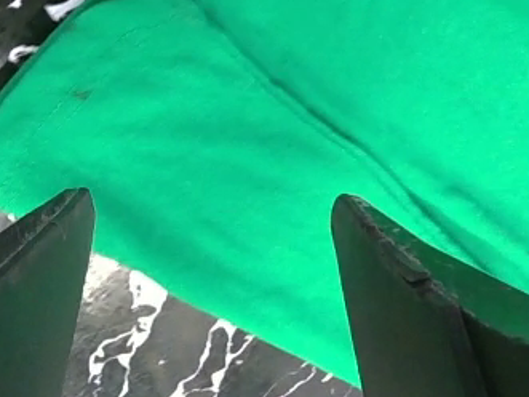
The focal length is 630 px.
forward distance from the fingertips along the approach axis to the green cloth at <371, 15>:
10 cm
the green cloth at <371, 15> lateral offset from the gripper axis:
6 cm to the right
